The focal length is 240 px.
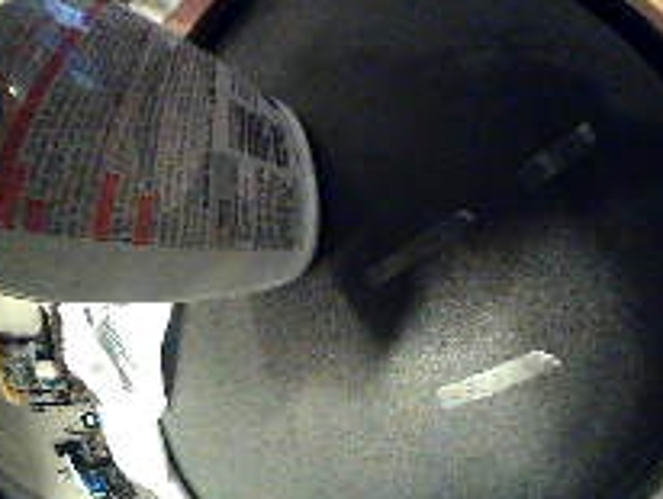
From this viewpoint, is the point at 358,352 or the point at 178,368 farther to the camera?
the point at 178,368

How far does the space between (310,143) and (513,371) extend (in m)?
0.144

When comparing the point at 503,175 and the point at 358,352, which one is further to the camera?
the point at 358,352

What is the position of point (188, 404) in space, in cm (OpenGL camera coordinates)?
(-11.4, -12.6, -16.1)

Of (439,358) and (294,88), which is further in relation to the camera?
(294,88)

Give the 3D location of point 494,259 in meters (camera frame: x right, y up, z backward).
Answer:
(0.062, -0.005, -0.082)

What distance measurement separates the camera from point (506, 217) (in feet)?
0.262

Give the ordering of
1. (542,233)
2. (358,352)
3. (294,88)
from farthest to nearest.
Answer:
1. (294,88)
2. (358,352)
3. (542,233)

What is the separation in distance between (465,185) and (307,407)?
12.9cm

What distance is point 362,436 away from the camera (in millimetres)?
99

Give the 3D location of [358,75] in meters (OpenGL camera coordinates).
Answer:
(0.014, 0.097, -0.114)

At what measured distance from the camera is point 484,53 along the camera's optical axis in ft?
0.269

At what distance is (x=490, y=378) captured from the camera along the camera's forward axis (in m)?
0.078

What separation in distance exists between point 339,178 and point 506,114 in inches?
3.31

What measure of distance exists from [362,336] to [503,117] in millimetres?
115

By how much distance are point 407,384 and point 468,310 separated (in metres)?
0.040

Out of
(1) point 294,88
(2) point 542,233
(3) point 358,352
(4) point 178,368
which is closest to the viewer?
(2) point 542,233

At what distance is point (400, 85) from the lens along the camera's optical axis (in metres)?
0.102

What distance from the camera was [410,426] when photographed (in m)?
0.090

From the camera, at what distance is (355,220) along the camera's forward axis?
10.9 cm

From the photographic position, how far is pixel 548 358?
6.8cm

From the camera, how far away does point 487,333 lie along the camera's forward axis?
0.081 metres

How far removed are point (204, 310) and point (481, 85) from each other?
0.679 ft
